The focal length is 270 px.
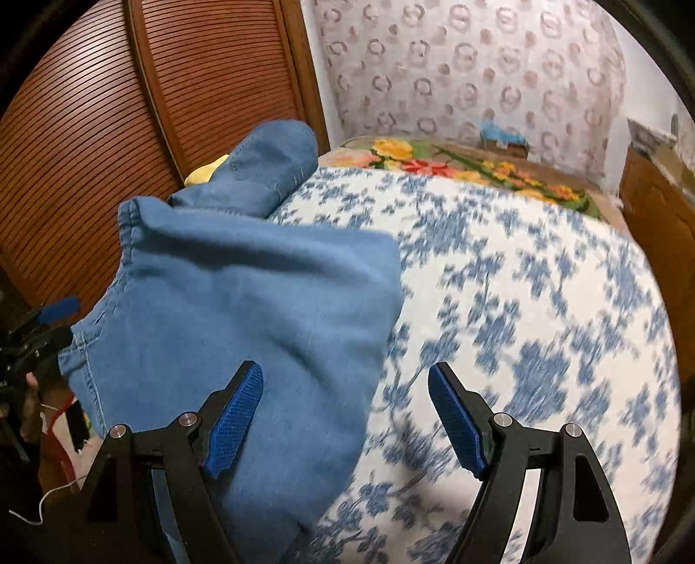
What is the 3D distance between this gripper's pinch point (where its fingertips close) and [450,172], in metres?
1.126

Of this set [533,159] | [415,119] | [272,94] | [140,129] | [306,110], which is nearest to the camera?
[140,129]

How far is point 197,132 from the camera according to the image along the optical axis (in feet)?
2.386

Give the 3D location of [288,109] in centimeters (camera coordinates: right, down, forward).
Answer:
(-25.0, -89.2, 104.0)

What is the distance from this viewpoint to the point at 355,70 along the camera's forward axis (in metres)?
1.546

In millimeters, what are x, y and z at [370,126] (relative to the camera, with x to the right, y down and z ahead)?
(236, -1403, 1894)

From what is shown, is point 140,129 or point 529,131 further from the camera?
point 529,131

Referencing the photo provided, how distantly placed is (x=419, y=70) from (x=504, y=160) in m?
0.996

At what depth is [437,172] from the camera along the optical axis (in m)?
1.006

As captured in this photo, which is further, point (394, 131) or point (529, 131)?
point (394, 131)

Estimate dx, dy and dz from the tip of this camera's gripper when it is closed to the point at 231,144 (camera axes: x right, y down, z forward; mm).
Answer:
(-429, -635, 746)

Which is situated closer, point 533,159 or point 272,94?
point 272,94

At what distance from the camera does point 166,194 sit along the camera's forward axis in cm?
73.2

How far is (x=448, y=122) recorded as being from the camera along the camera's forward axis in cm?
155.3

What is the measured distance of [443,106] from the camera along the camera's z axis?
1477 mm

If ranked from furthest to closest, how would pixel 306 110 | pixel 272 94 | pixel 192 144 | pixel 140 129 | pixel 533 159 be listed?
pixel 533 159 → pixel 306 110 → pixel 272 94 → pixel 192 144 → pixel 140 129

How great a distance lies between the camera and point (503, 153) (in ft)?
4.300

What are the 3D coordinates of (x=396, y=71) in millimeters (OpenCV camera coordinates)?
(393, -1637, 1424)

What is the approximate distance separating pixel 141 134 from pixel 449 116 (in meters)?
1.867

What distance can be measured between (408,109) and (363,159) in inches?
38.90

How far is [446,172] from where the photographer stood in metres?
0.998

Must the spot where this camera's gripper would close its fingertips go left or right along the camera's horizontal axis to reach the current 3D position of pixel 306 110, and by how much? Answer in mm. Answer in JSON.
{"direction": "left", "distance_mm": 176}

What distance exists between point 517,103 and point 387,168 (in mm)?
1230

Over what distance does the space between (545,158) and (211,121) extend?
1.999 meters

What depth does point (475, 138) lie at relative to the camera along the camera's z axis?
1.535m

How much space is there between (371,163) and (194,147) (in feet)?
2.431
